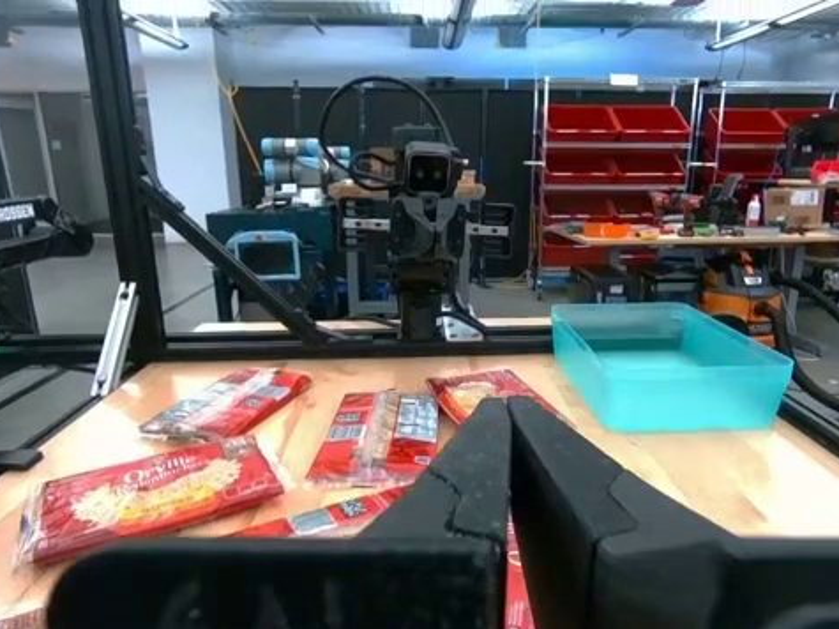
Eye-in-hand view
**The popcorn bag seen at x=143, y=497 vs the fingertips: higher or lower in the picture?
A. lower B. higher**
A

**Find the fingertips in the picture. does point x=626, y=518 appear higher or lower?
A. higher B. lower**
B

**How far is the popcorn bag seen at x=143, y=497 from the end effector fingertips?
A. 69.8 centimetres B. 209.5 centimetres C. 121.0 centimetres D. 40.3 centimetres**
D

